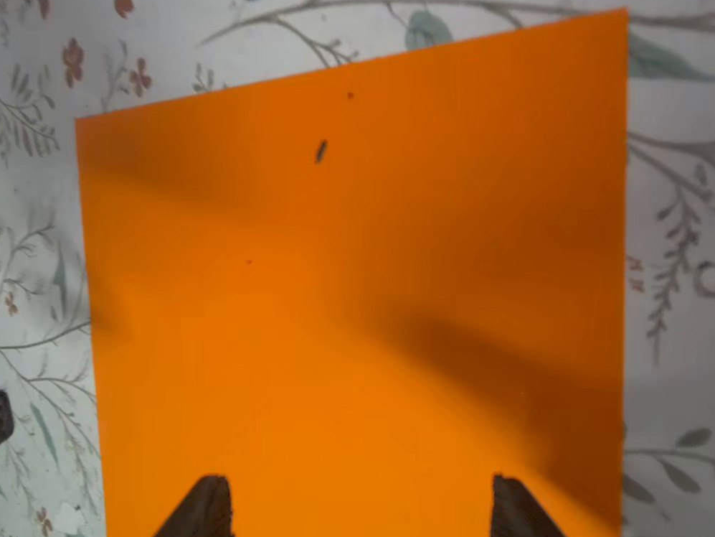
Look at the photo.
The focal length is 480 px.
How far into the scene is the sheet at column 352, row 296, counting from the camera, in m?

0.129

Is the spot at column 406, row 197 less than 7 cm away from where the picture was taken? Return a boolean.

false

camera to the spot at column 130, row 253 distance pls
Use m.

0.182

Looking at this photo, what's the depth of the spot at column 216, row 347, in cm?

16.2

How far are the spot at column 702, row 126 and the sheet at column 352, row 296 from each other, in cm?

8.3

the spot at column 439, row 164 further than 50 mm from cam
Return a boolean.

true

